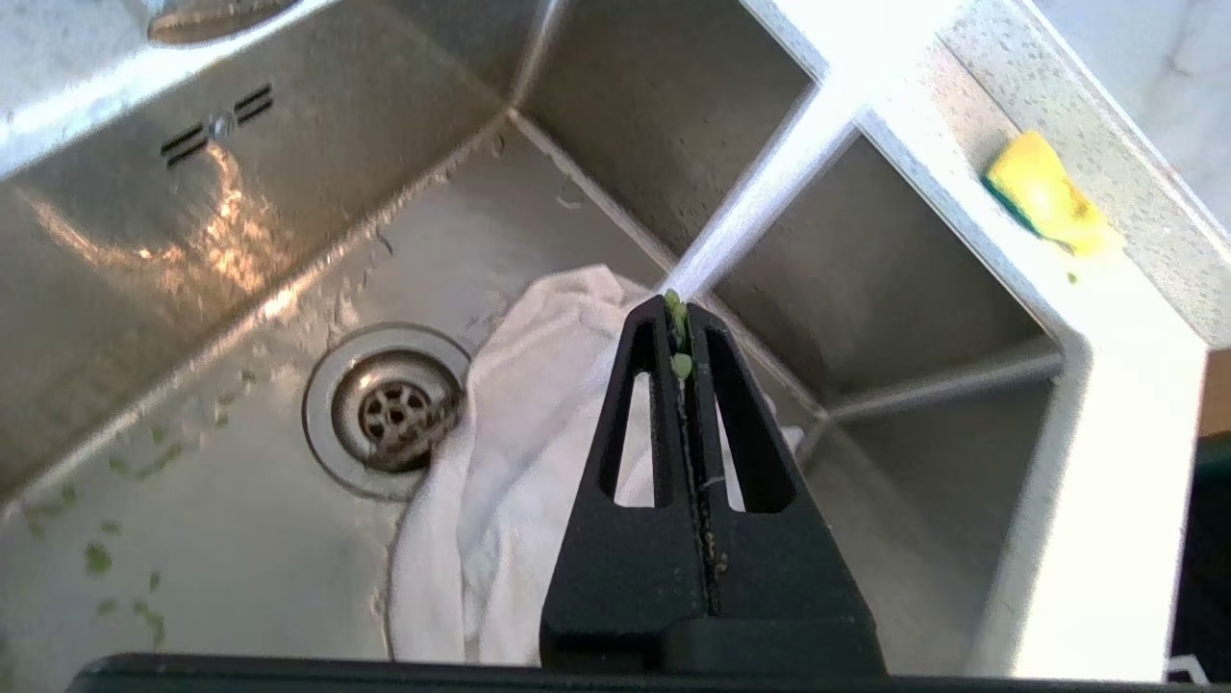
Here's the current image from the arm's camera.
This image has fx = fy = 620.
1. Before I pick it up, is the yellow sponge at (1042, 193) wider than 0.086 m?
no
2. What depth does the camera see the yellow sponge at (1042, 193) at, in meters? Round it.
I'd estimate 0.39 m.
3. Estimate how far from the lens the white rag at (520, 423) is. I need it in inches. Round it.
Maybe 18 in.
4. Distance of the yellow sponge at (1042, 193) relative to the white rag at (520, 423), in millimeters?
approx 380 mm
